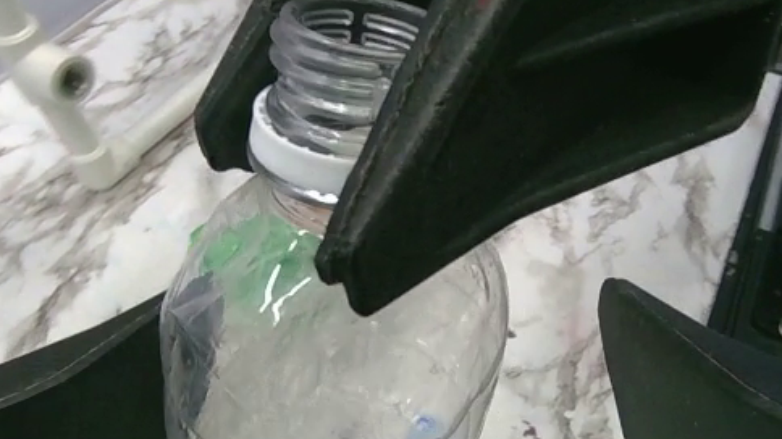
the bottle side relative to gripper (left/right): Left
